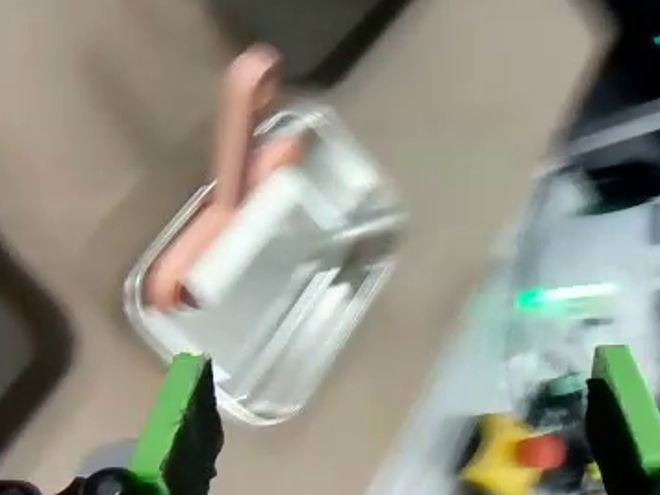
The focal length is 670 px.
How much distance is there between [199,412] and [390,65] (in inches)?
18.54

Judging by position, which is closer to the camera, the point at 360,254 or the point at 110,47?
the point at 110,47

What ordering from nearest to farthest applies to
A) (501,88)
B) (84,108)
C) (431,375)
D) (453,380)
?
(84,108), (431,375), (501,88), (453,380)

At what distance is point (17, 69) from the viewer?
1.238 ft

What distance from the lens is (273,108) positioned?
48.4 cm

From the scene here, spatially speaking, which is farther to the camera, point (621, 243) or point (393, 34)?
point (621, 243)

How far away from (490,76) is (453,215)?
164mm

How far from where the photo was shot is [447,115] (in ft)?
1.953

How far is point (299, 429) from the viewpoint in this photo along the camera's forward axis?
0.454m

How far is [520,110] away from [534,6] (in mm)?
154

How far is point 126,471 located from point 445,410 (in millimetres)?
660

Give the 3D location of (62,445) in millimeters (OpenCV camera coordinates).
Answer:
(-155, 116, 360)

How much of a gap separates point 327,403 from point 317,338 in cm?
6.2

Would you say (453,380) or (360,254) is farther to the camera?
(453,380)

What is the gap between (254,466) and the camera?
0.430 metres

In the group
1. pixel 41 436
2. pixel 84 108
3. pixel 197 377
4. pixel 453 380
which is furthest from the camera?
pixel 453 380

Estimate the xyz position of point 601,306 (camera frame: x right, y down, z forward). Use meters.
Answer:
(0.350, 0.082, 0.825)

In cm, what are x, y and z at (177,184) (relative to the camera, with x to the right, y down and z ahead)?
(-10.0, -4.0, 43.2)

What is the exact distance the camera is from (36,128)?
1.250ft

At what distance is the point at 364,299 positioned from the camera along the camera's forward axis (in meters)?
0.432

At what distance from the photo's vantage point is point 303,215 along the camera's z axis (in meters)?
0.484

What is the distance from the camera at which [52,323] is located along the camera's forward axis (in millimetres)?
366
